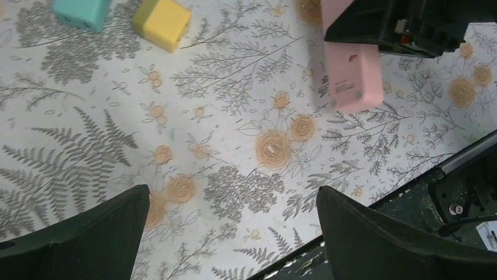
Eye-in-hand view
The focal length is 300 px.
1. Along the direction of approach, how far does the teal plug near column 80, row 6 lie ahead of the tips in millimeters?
191 millimeters.
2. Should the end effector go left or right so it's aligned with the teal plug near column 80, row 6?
Left.
